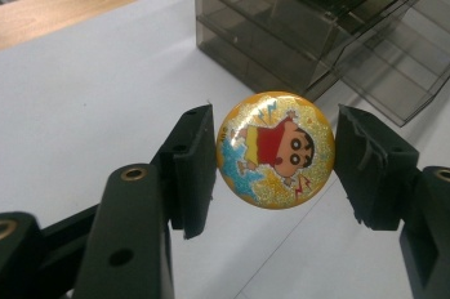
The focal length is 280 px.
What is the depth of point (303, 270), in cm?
19.5
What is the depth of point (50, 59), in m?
0.257
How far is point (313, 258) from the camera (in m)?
0.201
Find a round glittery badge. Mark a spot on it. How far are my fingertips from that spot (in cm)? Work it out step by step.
Where the fingertips would meet: pixel (269, 142), depth: about 10.8 cm
Round glittery badge: pixel (276, 151), depth: about 9.1 cm
Ahead = object depth - fingertip depth = 9.1 - 10.8 = -1.7 cm
Right of the fingertips: about 0.2 cm
Down from the fingertips: about 0.4 cm
Straight-line distance = sqrt(ahead^2 + right^2 + down^2) = sqrt((-1.7)^2 + 0.2^2 + 0.4^2) = 1.8 cm
